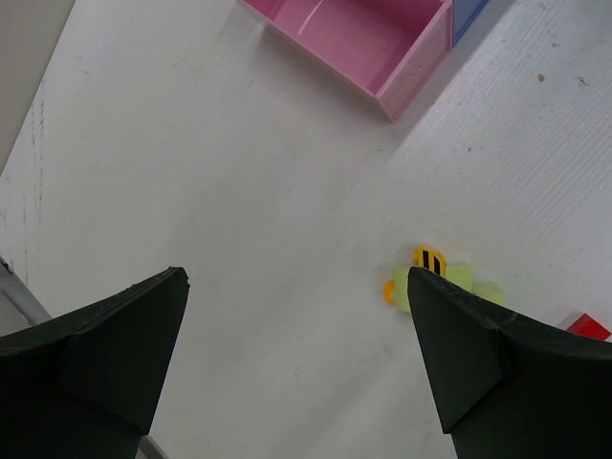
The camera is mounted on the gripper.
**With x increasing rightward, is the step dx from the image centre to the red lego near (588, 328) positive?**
yes

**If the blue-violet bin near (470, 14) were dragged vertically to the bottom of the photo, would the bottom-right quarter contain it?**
yes

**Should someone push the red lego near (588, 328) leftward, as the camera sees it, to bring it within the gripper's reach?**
yes

